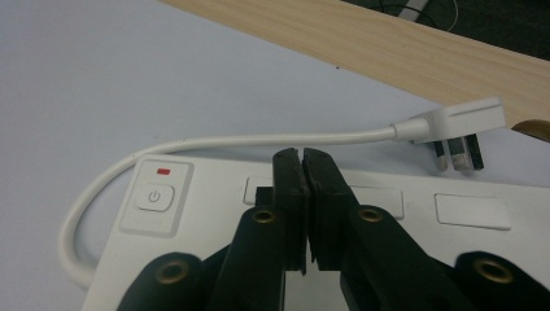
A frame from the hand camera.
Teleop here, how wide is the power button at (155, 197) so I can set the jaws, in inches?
~0.5 in.
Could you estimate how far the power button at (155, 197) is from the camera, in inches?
~5.4 in.
